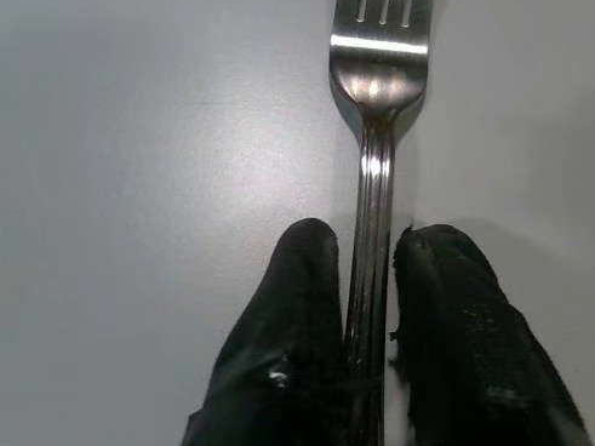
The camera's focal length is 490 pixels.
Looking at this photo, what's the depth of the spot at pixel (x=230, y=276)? 0.109 m
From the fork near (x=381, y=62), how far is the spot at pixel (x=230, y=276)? 0.058 m
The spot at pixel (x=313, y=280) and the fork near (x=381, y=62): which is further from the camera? the fork near (x=381, y=62)
